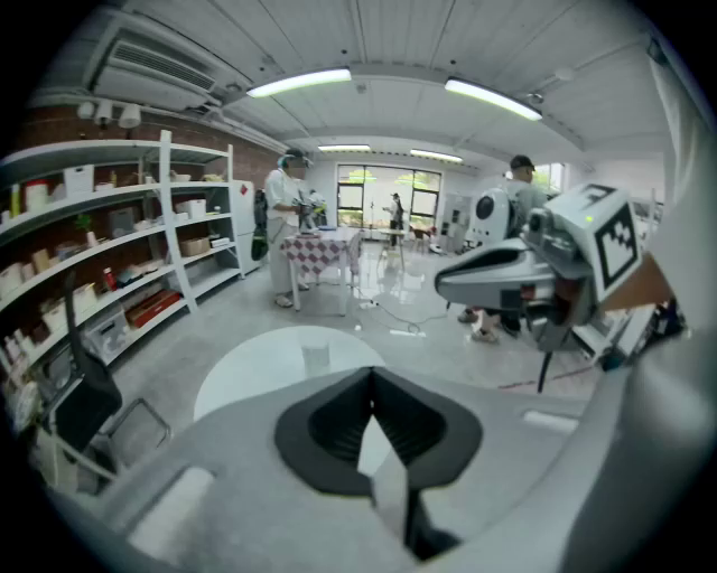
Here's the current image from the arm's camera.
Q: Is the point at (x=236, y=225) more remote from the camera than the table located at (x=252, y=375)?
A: Yep.
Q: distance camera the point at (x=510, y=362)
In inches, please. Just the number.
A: 46.8
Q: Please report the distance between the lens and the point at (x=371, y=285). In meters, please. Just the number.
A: 2.382
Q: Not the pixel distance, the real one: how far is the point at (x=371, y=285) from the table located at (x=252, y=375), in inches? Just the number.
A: 81.2
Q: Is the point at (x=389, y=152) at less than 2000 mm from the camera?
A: Nope.
